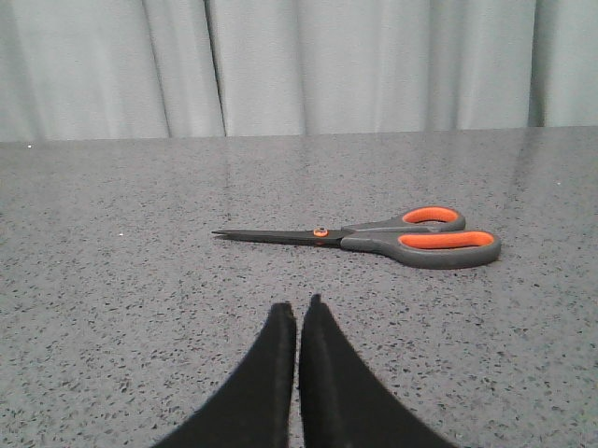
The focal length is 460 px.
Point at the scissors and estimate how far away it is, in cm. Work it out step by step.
Location: (426, 237)
Endpoints: (224, 237), (497, 237)
Size in pixels = 497 - 224 = 273 px
True size ≈ 19.4 cm
Distance from the camera = focal length × true size / size in pixels = 460 × 19.4 / 273 = 32.7 cm
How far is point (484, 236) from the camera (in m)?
0.318
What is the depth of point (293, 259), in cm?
31.6
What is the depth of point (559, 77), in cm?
58.9
